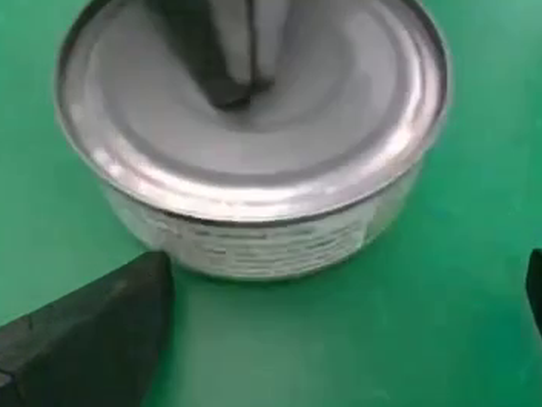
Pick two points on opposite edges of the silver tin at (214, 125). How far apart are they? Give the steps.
True size ≈ 7.6 cm
Opposite edges: (74, 146), (449, 92)
Apparent size = √((449 - 74)² + (146 - 92)²) = 379 px
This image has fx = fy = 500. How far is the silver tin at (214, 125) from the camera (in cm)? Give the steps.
Depth = focal length × true size / apparent size = 500 × 7.6 / 379 = 10.0 cm
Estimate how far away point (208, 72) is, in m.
0.099
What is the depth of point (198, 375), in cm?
10.9
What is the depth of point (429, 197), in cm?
13.5
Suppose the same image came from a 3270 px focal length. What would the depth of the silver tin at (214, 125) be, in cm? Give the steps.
Depth = focal length × true size / apparent size = 3270 × 7.6 / 379 = 65.6 cm
